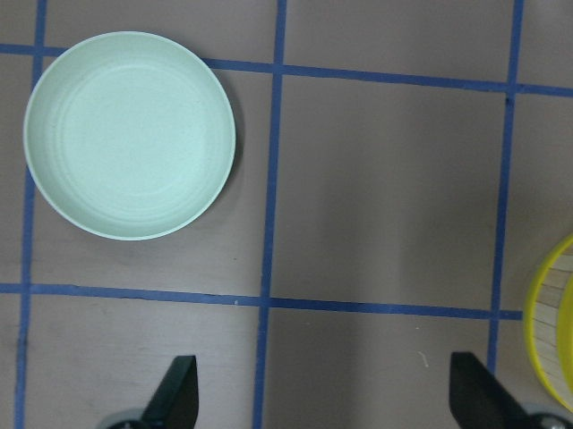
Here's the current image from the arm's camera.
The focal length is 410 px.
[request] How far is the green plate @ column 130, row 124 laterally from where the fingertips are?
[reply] 17.2 cm left
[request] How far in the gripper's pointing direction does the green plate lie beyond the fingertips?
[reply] Approx. 27.0 cm
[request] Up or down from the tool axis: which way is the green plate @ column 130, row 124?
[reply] Up
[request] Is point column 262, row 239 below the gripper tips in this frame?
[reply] No
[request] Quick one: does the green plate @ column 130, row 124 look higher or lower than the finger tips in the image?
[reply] Higher
